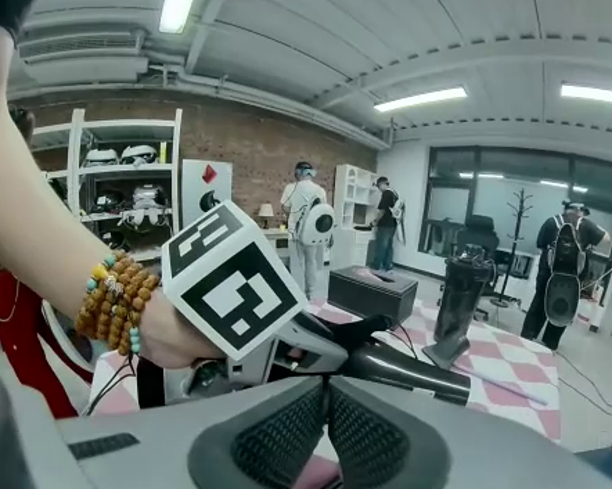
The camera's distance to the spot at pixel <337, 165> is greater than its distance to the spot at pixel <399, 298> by 11.8 feet.
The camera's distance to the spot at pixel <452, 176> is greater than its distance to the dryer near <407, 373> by 10.6 feet.
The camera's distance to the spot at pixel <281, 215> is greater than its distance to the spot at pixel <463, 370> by 10.6 feet.
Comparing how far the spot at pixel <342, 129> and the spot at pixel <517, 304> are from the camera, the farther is the spot at pixel <342, 129>.
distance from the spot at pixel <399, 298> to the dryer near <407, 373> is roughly 0.8 feet
